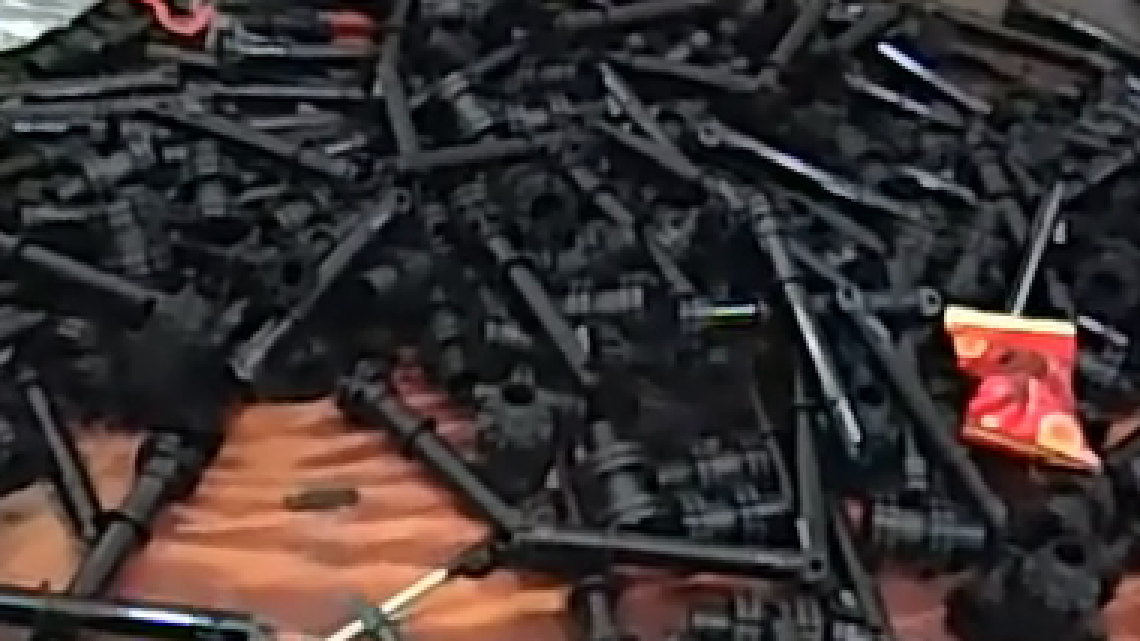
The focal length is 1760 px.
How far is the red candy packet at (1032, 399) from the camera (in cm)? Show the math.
Edges: (1029, 317), (1029, 461)
Physical size ≈ 4.9 cm
Size in the image = 461 - 317 = 144 px
Depth = focal length · physical size / size in the image = 1760 · 4.9 / 144 = 59.9 cm
